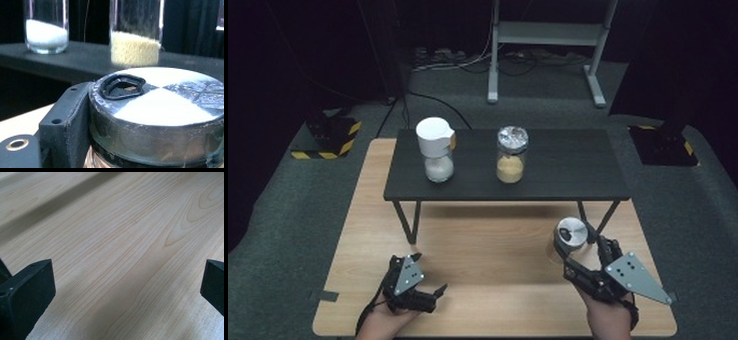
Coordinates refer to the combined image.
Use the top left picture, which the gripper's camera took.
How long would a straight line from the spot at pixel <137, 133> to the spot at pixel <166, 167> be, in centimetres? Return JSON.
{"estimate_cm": 1.4}
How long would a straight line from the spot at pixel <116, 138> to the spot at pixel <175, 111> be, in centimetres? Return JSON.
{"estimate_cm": 2.1}
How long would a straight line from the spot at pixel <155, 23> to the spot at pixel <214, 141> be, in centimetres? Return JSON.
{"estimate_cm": 18.5}
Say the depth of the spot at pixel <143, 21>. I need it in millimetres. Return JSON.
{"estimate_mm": 231}
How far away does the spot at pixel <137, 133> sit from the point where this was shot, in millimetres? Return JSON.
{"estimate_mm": 69}
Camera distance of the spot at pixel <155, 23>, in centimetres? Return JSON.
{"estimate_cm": 23.6}
